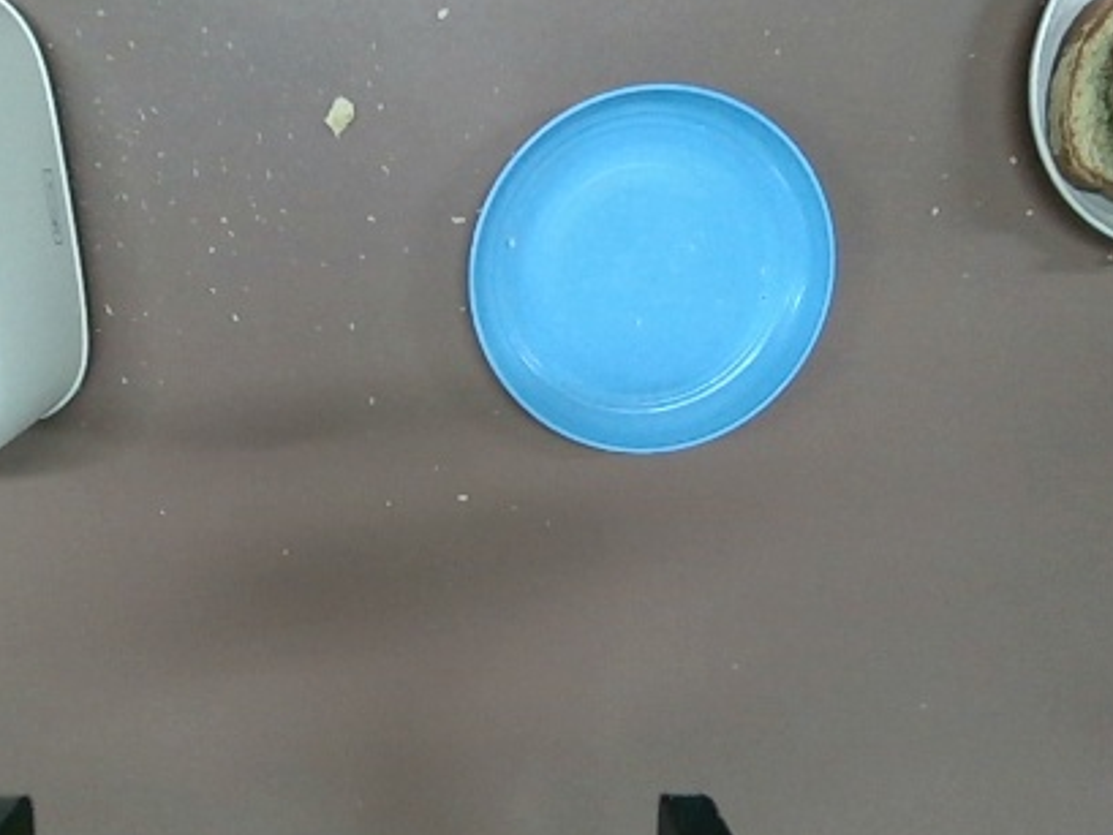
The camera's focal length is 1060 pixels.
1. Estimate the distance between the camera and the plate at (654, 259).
0.582 m
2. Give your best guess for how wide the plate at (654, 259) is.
0.197 m
